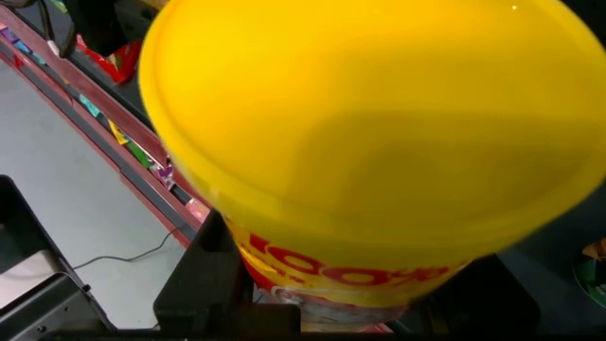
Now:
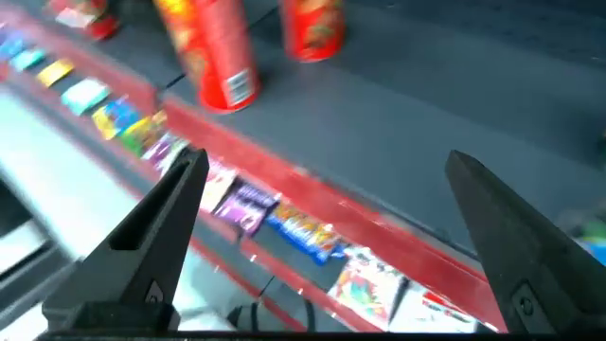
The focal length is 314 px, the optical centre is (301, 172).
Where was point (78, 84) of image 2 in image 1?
hidden
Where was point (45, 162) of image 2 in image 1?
[55, 152]
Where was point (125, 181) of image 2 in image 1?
[131, 180]
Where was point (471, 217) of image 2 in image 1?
on the gripper
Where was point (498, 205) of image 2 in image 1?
on the gripper
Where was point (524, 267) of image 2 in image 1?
on the gripper
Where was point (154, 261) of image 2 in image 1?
on the gripper
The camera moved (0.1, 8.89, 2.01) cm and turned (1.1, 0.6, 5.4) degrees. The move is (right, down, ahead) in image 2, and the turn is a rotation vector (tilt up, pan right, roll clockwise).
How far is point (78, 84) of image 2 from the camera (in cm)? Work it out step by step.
Match in image 1: hidden, so can't triangulate
Depth by eye ≈ 101.9 cm
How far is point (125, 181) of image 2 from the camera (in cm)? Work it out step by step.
Match in image 1: (131, 180)
Lens distortion: small
Corrected for the turn = (131, 180) rotated by (-1.1, -0.6, -5.4) degrees = (128, 202)
Disparity in y = 202 - 181 = 21 px
Pixels from centre = 202 - 172 = 30 px
Depth = (focal length × move down - pixels from centre × move ahead) / disparity = (314 × 8.89 - 30 × 2.01) / 21 = (2791.46 - 60.3) / 21 = 2731.16 / 21 = 130.1 cm
